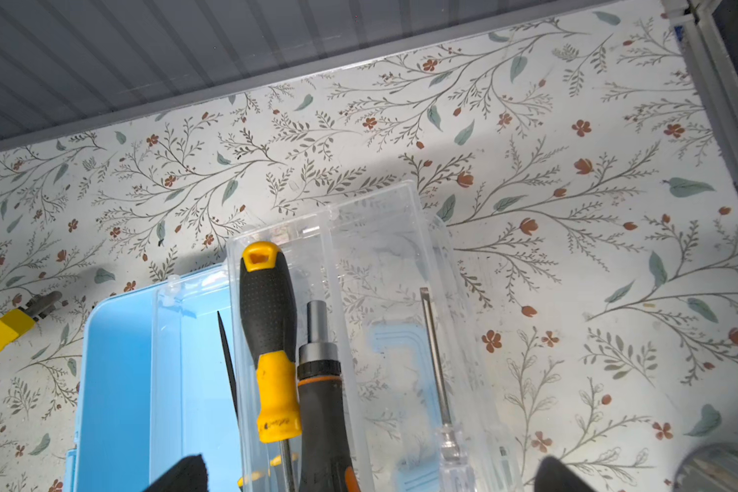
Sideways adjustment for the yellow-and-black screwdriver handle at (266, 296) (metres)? Should be 0.057 m left.
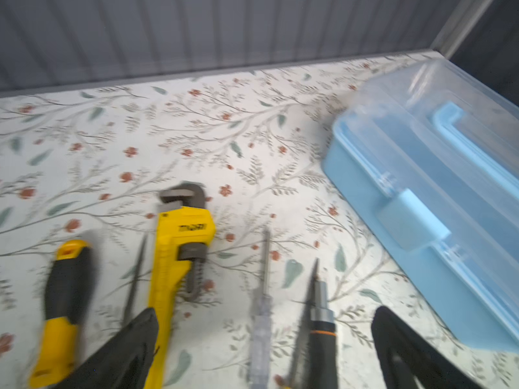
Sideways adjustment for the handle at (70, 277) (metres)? Should be 0.169 m left.
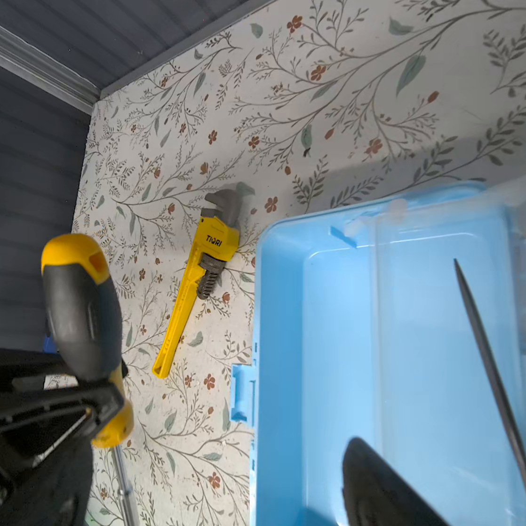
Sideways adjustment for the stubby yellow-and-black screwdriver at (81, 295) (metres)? Should be 0.057 m left.
